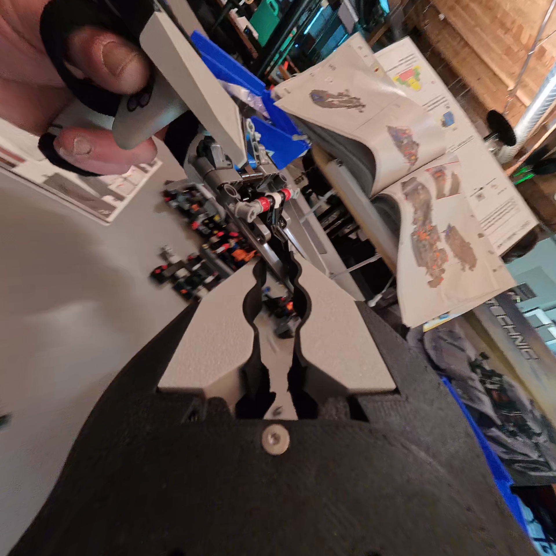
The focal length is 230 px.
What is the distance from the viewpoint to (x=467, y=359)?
44.6 centimetres

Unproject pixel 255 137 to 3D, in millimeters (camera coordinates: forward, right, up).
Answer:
(145, -14, 87)

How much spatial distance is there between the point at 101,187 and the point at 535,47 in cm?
516.3

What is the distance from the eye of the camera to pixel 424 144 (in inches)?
14.73

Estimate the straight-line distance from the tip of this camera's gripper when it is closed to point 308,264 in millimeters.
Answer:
38

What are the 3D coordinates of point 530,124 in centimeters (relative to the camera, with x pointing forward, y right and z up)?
(332.3, 359.9, 218.0)

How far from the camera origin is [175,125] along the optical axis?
0.17 metres

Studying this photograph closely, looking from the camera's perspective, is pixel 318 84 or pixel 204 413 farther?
pixel 318 84

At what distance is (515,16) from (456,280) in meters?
5.40

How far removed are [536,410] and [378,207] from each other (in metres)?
0.45

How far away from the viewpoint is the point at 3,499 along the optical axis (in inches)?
4.96

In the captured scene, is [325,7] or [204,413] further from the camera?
[325,7]

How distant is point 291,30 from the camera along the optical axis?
0.81 metres

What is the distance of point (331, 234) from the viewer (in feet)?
7.15

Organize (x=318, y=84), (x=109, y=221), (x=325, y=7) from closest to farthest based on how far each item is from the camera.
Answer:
1. (x=109, y=221)
2. (x=318, y=84)
3. (x=325, y=7)

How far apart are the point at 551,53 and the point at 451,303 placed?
5.14m

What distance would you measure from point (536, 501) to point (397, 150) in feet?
8.10

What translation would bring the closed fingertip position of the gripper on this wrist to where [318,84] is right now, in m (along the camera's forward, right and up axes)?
(0.237, 0.067, 0.308)

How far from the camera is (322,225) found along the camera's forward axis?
2.31 meters

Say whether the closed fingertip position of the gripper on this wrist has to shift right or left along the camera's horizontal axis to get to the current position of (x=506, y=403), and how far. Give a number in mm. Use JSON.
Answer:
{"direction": "right", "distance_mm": 413}

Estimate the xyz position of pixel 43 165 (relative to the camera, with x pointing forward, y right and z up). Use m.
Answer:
(0.228, -0.229, 0.110)

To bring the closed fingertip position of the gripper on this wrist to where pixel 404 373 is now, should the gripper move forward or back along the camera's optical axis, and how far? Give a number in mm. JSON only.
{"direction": "back", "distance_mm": 85}

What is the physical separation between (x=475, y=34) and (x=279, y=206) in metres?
6.55

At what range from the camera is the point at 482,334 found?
0.43m

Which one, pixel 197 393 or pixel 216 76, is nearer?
pixel 197 393

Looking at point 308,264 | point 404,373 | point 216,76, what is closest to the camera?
point 404,373

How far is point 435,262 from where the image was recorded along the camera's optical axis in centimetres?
39.2
